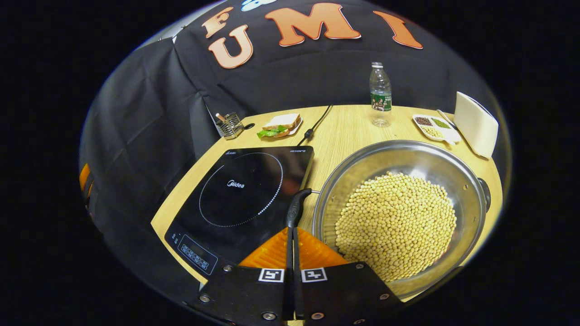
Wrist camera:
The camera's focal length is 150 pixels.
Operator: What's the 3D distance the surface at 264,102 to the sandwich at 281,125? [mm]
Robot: Around 428 mm, point to point.
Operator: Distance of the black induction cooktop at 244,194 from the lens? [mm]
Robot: 250 mm or so.
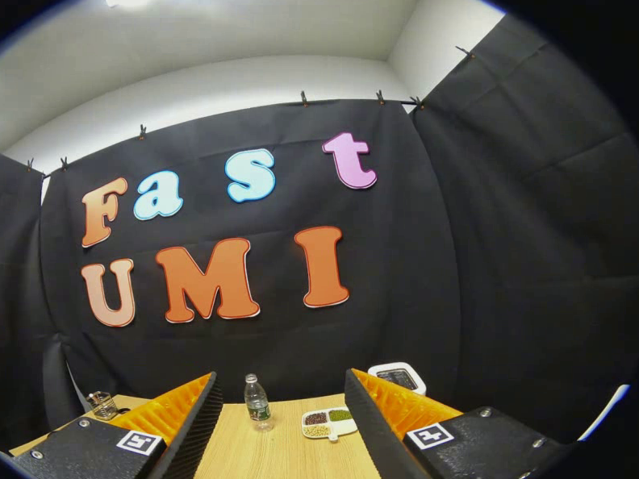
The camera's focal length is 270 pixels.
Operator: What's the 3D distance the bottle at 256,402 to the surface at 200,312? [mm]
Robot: Around 436 mm, point to point.
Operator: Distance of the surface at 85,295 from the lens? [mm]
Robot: 761 mm or so.
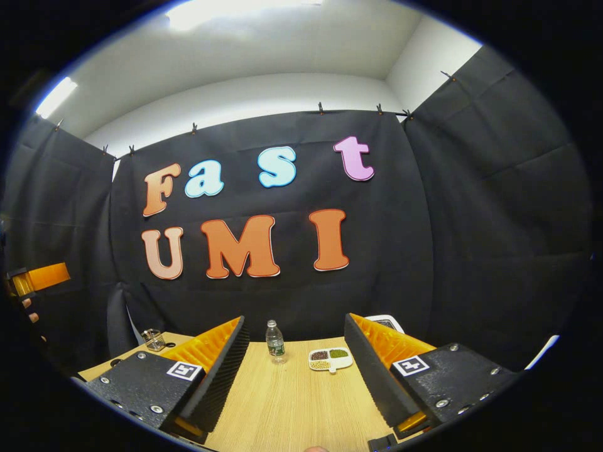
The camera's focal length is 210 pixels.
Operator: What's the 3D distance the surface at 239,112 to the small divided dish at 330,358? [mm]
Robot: Around 1611 mm, point to point.
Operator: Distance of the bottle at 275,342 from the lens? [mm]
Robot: 602 mm or so.
